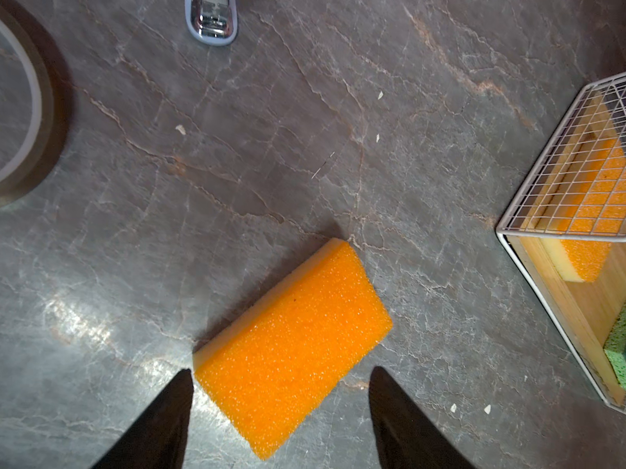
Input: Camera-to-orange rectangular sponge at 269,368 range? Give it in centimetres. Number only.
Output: 15.2
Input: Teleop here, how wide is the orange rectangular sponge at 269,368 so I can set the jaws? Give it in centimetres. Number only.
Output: 7.2
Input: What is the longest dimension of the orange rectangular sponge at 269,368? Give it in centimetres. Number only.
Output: 11.3
